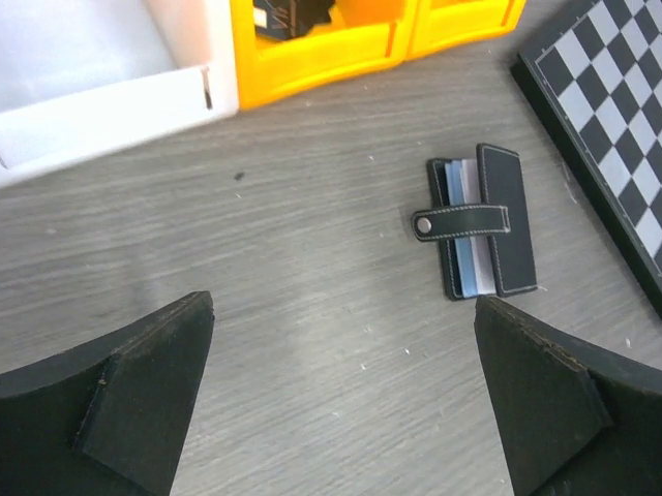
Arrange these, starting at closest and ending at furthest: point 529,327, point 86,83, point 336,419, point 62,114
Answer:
1. point 529,327
2. point 62,114
3. point 86,83
4. point 336,419

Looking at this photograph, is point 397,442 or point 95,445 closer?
point 95,445

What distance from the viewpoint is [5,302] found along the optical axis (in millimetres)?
203

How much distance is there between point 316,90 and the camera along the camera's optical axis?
288 mm

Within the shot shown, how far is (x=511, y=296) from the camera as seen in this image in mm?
312

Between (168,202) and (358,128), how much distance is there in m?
0.13

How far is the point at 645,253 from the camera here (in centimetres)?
39.6

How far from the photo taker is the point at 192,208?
244 millimetres

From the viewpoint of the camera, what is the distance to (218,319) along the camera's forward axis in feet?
0.80

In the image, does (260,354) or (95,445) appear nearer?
(95,445)

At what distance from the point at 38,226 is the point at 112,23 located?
0.370ft

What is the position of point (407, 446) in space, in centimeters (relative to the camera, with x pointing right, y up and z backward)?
(4.9, -12.7, -28.2)

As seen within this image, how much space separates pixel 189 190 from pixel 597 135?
0.35 meters

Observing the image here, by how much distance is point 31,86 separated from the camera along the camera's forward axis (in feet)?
0.71

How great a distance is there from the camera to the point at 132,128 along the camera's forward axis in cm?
20.4

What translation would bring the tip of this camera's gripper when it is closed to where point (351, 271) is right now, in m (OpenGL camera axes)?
(0.009, 0.004, -0.133)

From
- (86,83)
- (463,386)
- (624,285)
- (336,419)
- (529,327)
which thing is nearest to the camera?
(529,327)

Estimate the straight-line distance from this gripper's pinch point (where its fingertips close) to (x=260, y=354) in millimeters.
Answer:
116

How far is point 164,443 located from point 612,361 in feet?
0.34

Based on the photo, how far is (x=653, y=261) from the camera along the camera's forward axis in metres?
0.40

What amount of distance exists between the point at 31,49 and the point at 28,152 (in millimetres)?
73

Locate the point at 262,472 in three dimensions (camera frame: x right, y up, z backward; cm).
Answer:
(-3.7, -12.1, -24.1)

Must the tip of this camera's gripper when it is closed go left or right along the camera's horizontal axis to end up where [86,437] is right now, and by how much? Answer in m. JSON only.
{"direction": "left", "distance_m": 0.047}

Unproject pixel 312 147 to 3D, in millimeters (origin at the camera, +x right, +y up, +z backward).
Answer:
(-11, 63, -282)

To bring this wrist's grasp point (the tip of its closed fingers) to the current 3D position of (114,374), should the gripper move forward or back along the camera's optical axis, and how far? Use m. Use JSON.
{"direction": "back", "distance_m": 0.060}

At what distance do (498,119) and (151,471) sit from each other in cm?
35.1
